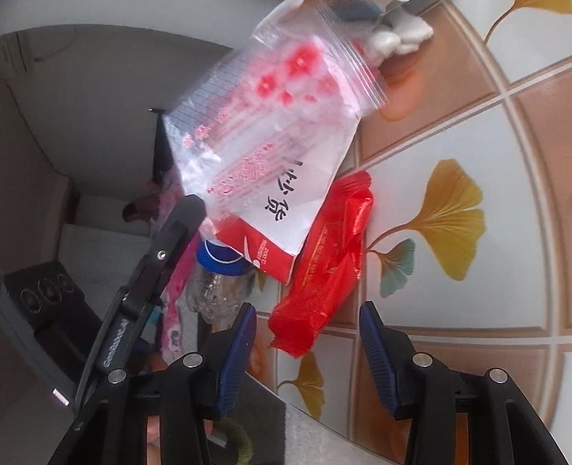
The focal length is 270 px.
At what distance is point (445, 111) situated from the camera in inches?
3.83

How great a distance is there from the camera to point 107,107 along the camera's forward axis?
1629mm

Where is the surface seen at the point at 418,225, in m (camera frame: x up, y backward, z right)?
(0.003, -0.106, 0.058)

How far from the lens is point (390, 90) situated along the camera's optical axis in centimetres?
13.3

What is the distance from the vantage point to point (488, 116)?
2.93 inches

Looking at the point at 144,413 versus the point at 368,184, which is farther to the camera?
the point at 368,184

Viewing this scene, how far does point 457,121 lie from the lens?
0.090m

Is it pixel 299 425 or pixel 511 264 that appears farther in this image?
pixel 299 425

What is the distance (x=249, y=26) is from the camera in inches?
27.31

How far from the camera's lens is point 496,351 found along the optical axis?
2.45 inches

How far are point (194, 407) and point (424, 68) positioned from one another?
0.177 meters

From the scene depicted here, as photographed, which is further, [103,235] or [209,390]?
[103,235]

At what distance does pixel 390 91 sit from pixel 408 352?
0.459 feet

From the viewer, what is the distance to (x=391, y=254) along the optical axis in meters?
0.118

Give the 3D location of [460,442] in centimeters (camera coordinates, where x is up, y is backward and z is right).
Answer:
(-8.0, -6.0, 6.5)

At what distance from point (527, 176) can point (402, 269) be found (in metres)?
0.069

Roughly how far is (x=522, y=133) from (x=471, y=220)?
1.59 inches
